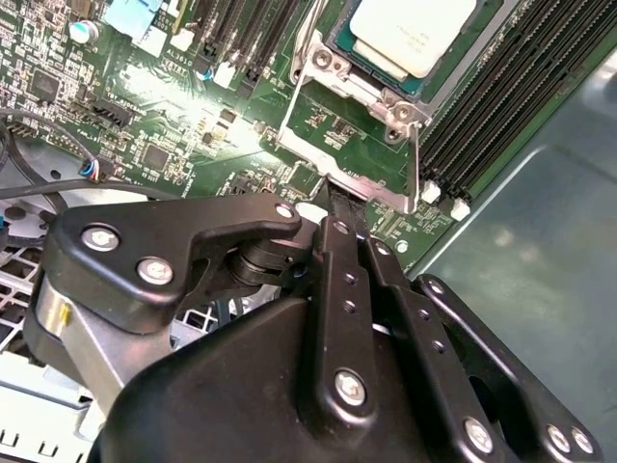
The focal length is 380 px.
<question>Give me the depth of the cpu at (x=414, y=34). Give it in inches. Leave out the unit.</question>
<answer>6.5</answer>
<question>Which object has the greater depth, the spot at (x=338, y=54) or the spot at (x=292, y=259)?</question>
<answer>spot at (x=338, y=54)</answer>
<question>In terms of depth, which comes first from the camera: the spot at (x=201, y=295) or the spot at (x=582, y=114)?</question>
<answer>spot at (x=201, y=295)</answer>
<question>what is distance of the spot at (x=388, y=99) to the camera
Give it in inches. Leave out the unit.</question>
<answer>7.2</answer>
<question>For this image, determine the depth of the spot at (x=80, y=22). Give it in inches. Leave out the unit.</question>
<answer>6.3</answer>
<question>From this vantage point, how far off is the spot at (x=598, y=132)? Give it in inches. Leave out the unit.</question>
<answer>6.5</answer>
